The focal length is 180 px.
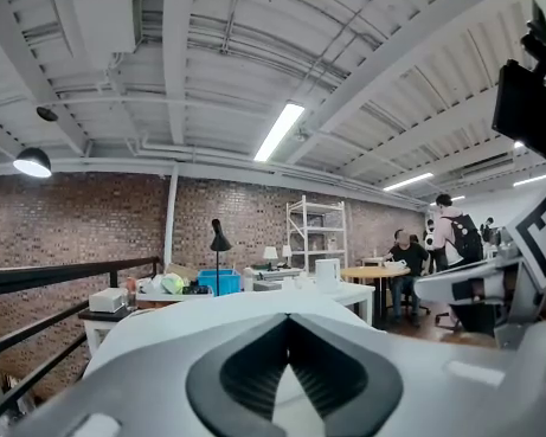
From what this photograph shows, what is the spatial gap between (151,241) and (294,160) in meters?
2.808

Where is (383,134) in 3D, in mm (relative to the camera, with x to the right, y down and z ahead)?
(1944, -1530, 2725)

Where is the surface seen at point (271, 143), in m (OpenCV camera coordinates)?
(-0.021, -0.946, 2.184)

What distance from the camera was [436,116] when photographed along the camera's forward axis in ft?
6.425

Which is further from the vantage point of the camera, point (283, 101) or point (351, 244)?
point (351, 244)

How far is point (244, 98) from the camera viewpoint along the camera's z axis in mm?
2141

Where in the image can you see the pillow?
(220, 313)

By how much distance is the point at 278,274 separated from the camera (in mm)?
2457

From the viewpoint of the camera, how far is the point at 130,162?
256.9 cm

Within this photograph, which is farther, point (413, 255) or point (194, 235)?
point (194, 235)

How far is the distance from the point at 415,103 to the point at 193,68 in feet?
9.634

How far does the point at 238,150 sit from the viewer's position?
3365 mm

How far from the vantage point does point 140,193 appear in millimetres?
2700

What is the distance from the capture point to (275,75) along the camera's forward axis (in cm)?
178.5

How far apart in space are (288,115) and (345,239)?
247.6 cm

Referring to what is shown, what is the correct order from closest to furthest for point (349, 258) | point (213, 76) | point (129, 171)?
point (213, 76), point (129, 171), point (349, 258)

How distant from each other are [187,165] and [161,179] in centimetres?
52.6

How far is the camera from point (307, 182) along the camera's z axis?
393.3cm
